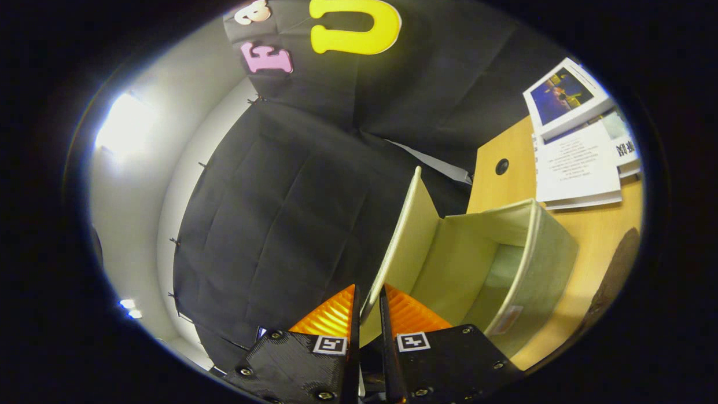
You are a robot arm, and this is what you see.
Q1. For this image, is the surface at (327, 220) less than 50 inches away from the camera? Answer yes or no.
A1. Yes.

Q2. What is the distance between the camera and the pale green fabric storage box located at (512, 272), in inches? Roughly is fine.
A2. Around 9 inches.

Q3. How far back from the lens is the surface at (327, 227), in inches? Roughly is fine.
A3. Around 34 inches.

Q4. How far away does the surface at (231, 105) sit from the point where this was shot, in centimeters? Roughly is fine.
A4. Around 100 centimeters.

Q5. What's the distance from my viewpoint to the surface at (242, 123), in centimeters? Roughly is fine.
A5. Around 94 centimeters.

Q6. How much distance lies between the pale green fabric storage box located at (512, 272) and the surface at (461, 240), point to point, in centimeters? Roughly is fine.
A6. Around 12 centimeters.

